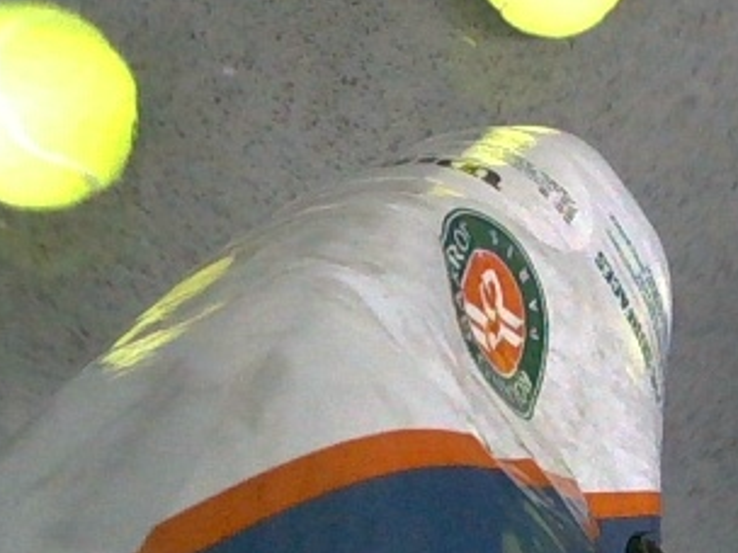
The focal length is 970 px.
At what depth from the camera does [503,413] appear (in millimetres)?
102

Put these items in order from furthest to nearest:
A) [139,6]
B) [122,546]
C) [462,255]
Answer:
[139,6], [462,255], [122,546]

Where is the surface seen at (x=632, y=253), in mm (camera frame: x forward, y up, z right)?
(195, 5, 54)

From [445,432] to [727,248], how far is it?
0.38m

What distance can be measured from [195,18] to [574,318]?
0.32 meters

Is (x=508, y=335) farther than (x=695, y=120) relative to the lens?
No

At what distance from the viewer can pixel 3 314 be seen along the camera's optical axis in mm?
366

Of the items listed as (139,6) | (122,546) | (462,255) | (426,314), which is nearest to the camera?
(122,546)

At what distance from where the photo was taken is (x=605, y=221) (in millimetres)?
188

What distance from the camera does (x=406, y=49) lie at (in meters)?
0.44

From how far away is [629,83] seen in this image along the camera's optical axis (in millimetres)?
452

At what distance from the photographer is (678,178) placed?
43.7cm

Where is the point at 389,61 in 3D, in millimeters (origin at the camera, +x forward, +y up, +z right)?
(437, 93, 10)

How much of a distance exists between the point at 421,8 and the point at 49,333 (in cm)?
21.4

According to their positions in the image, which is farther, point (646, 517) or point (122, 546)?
point (646, 517)

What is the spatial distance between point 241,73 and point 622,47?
0.581 ft

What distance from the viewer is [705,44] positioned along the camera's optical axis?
467 mm

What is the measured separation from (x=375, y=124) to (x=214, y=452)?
0.36 meters

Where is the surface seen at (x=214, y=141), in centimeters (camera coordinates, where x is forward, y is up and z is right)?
(40.7, 5.3, -6.0)

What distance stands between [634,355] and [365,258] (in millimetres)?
67

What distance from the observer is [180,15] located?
0.43 meters

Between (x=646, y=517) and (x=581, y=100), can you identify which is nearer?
(x=646, y=517)

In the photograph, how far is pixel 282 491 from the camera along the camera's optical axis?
0.07 m
